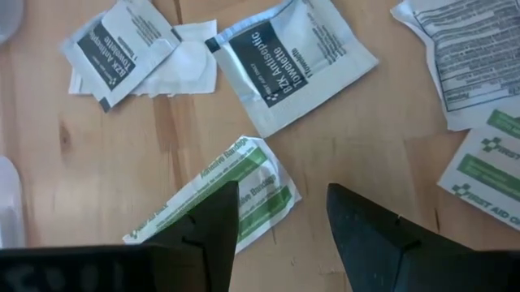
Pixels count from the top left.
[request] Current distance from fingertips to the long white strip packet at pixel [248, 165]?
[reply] 2.3 cm
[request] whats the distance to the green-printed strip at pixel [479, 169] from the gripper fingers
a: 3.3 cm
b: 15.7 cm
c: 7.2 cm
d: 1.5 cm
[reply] c: 7.2 cm
